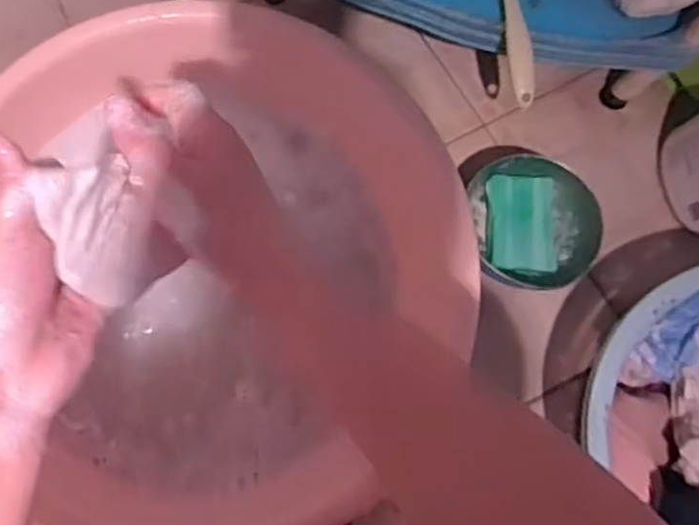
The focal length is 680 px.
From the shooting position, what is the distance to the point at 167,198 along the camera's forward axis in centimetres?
30.5

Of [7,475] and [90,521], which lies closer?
[7,475]

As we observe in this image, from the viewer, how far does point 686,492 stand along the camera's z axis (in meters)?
0.732

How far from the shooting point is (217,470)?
0.706 meters

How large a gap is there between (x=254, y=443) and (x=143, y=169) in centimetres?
47.0

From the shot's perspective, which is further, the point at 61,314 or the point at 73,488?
the point at 73,488

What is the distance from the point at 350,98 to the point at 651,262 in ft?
1.286

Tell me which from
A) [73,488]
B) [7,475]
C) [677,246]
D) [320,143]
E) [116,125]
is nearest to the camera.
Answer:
[7,475]

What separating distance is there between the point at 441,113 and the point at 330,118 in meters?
0.174

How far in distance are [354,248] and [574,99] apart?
0.385m

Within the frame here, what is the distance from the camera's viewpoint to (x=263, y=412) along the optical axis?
71.9 cm

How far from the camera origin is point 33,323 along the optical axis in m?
0.271

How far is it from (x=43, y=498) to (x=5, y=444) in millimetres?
443

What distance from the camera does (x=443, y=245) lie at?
69.4 cm

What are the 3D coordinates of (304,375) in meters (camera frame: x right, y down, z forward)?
(-0.055, 0.115, 0.727)

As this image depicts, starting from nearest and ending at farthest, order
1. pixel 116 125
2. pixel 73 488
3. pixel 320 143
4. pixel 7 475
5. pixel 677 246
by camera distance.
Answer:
pixel 7 475
pixel 116 125
pixel 73 488
pixel 320 143
pixel 677 246

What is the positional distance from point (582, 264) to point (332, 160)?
0.934 ft

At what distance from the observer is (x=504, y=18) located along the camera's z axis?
0.771 metres

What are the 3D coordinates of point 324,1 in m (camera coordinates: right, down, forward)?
(-0.038, -0.355, 0.905)

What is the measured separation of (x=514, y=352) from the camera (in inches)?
33.33

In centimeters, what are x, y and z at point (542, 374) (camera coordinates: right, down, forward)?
(20.0, 12.0, 85.3)

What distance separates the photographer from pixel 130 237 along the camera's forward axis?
31.1 cm

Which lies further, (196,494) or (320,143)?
(320,143)
